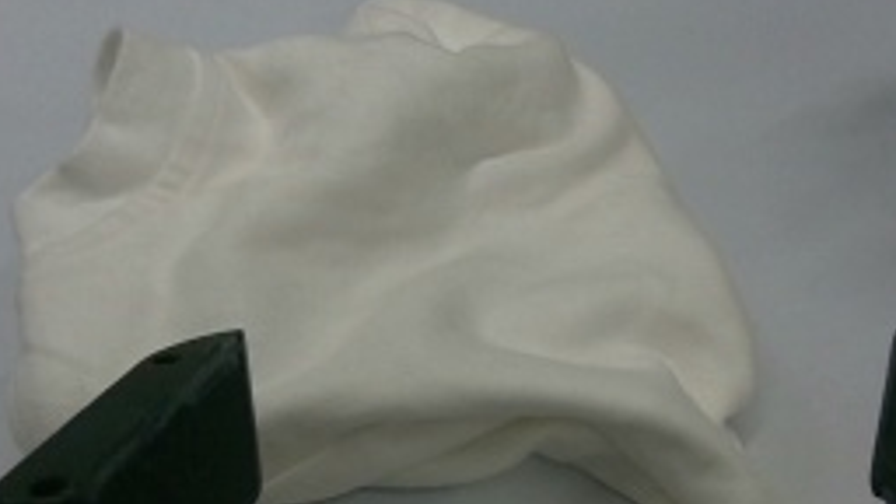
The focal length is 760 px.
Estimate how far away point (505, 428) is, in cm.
16.2
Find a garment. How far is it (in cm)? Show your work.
Position in the image: (414, 246)
Edge pixels: (14, 223), (728, 288)
Apparent span = sqrt((728 - 14)^2 + (288 - 223)^2) = 717 px
Actual span ≈ 16.4 cm
Depth = focal length * actual span / apparent span = 760 * 16.4 / 717 = 17.4 cm
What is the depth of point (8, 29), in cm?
27.6
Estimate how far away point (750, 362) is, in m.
0.182
